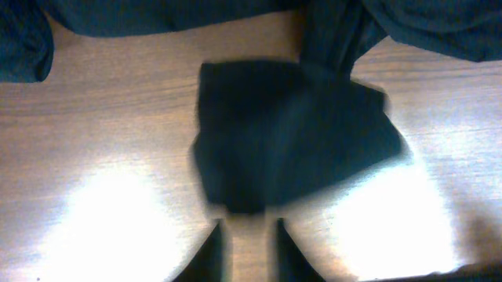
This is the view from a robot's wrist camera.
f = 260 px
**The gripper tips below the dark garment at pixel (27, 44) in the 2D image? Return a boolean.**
True.

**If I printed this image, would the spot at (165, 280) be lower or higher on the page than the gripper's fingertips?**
In the image, the spot at (165, 280) appears lower than the gripper's fingertips.

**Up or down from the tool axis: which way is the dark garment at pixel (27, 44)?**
The gripper should go up.

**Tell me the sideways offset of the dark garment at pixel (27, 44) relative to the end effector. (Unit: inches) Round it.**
Should be 8 inches left.

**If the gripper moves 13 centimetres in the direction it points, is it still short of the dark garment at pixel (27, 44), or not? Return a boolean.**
True

